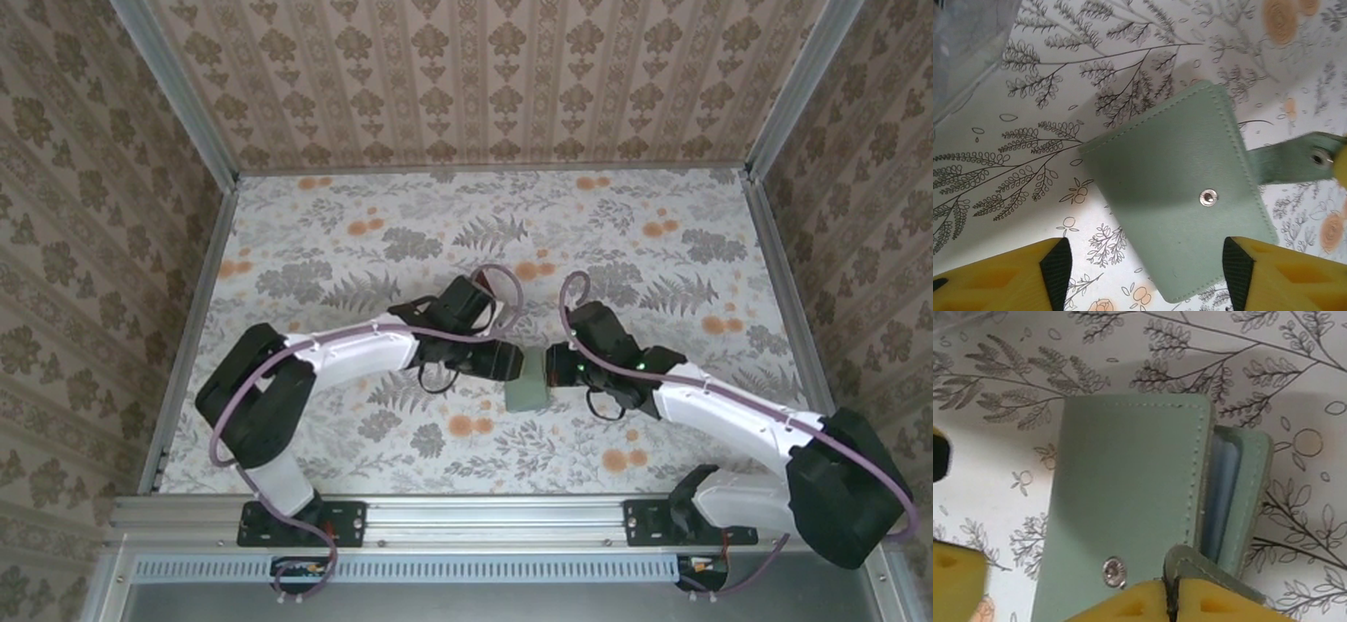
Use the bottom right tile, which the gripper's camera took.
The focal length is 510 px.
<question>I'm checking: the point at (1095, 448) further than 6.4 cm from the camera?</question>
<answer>Yes</answer>
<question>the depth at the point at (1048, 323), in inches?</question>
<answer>Approx. 8 in</answer>
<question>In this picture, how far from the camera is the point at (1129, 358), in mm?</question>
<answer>Approx. 187 mm</answer>
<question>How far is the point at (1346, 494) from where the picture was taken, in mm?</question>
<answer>Approx. 154 mm</answer>
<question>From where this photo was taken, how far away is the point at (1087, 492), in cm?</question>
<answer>Approx. 16 cm</answer>
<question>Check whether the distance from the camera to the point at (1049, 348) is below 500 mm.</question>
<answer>Yes</answer>
